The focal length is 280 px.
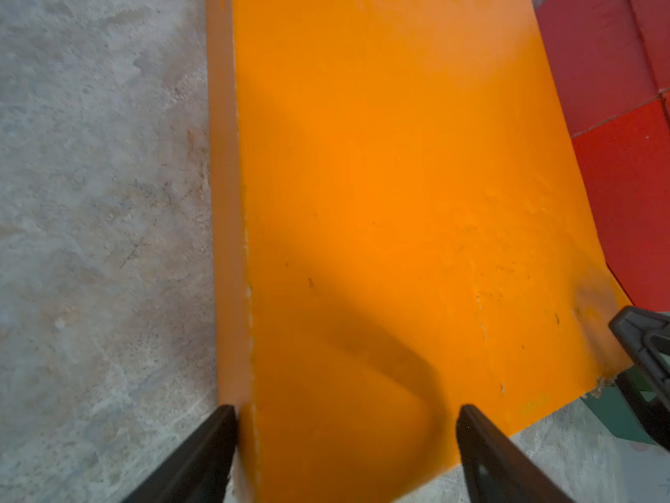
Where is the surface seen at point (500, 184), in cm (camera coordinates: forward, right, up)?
(15.9, 9.7, 3.7)

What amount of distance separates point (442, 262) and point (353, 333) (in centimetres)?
5.3

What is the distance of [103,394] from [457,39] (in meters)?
0.27

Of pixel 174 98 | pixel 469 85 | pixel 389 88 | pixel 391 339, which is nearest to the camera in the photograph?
pixel 391 339

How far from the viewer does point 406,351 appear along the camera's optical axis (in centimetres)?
10.1

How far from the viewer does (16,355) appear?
0.427 ft

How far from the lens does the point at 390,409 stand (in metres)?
0.09

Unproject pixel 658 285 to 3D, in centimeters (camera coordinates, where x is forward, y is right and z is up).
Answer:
(32.2, 39.6, -3.9)

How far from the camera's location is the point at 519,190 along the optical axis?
0.17m

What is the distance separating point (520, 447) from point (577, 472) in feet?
0.60

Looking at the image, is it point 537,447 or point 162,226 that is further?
point 537,447

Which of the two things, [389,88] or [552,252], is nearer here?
[389,88]

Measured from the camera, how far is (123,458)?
0.14 m

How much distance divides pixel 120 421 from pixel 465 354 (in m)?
0.17

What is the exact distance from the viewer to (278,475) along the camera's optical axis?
0.07 metres

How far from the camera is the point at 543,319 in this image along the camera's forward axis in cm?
15.2

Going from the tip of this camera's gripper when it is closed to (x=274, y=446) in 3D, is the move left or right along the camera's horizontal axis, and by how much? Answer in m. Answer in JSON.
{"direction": "left", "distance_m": 0.021}

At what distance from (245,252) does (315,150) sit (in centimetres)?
4.2

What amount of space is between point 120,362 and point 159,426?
37mm

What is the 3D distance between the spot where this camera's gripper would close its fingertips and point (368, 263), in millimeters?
49

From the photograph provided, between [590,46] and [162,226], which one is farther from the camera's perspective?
[590,46]

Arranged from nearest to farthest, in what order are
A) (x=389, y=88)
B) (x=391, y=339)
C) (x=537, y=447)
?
(x=391, y=339) → (x=389, y=88) → (x=537, y=447)

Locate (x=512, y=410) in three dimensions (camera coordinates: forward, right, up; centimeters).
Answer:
(12.4, 8.2, -6.9)

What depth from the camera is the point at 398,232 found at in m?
0.11

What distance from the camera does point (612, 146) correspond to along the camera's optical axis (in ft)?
0.76

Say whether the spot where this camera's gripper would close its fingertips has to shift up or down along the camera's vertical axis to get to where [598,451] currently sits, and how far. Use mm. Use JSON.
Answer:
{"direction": "down", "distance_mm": 277}

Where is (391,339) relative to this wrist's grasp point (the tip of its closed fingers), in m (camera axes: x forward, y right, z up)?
(0.005, 0.015, 0.023)
